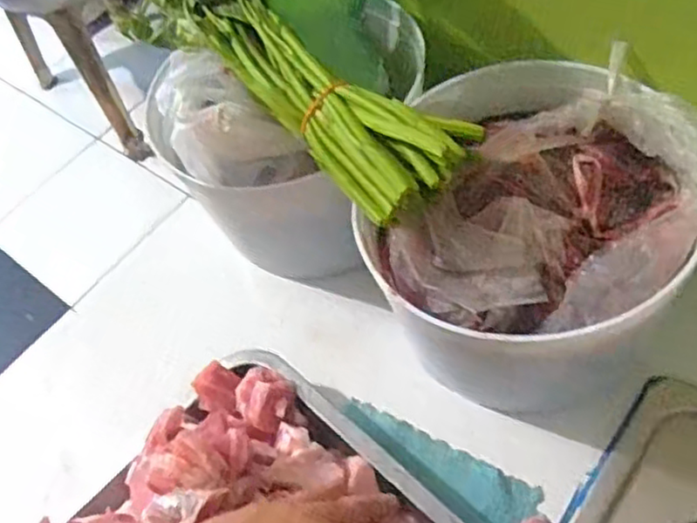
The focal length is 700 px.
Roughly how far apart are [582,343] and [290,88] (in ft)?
0.77

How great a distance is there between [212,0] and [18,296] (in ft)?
5.66

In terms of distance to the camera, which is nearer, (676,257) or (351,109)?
(676,257)

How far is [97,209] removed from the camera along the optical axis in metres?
2.02

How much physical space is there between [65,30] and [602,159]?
1.52 m

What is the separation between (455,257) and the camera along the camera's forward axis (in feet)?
1.32

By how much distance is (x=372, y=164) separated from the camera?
38.9cm

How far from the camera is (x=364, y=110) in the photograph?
1.349ft

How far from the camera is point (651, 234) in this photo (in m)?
0.38

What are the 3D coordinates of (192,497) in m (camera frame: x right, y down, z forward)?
(-0.081, 0.122, 0.363)

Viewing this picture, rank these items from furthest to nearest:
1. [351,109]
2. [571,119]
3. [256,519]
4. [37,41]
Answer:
[37,41] > [571,119] > [351,109] > [256,519]

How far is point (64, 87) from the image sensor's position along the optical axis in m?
2.11

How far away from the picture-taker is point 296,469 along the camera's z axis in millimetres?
420

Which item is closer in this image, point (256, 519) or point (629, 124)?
point (256, 519)

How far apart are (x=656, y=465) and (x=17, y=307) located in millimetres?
1901

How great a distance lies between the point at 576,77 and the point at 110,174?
1.74 meters

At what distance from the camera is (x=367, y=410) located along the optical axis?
0.49 metres

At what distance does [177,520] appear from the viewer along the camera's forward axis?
35.6 cm

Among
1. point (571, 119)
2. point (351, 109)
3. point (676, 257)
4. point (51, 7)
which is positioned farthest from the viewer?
point (51, 7)

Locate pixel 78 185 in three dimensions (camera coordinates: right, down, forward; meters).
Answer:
(-0.765, -0.217, 1.980)

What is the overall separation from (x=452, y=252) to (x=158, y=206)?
1.77m

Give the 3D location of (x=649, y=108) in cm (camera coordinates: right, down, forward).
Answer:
(18.2, -9.3, 41.7)

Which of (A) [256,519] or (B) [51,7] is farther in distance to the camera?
(B) [51,7]
